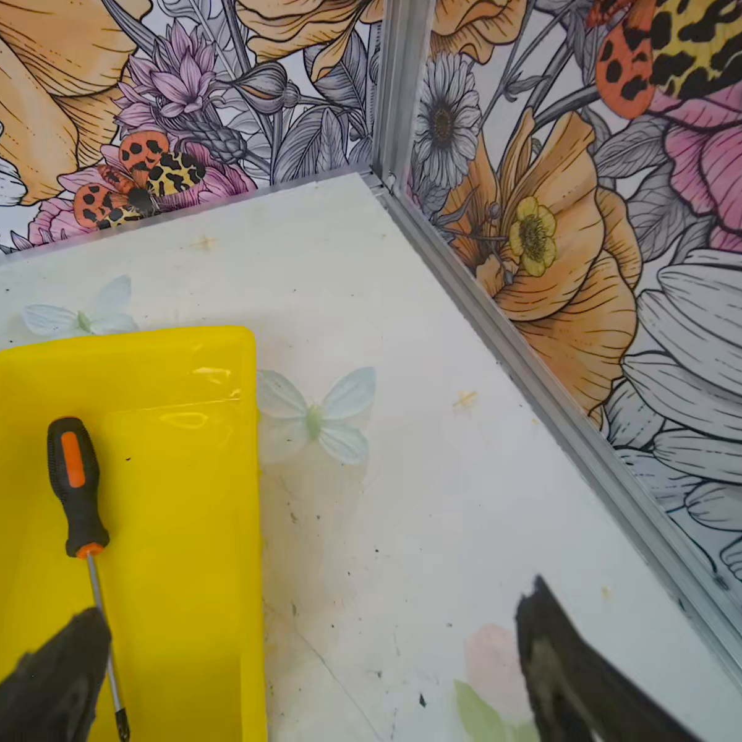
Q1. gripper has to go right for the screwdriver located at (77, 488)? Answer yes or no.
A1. no

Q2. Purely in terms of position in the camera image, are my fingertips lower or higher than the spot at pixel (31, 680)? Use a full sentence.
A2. In the camera image, the fingertips appear higher than the spot at pixel (31, 680).

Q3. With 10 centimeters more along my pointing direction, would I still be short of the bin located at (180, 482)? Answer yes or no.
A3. yes

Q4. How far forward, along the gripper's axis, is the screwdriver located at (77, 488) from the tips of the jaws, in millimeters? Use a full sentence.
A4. The along-axis distance from the fingertips to the screwdriver located at (77, 488) works out to 161 millimeters.

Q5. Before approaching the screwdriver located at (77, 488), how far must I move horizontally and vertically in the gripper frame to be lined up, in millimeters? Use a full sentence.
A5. The alignment correction needed for the screwdriver located at (77, 488) in the tool frame is 154 millimeters to the left and 92 millimeters down.

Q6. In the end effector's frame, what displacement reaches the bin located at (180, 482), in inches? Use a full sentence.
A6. The TCP reaches the bin located at (180, 482) after a tool-frame translation of 3.7 inches to the left, 4.1 inches down and 7.2 inches forward.

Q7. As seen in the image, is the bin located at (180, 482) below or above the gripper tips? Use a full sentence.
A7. The bin located at (180, 482) appears above the gripper tips in the image.

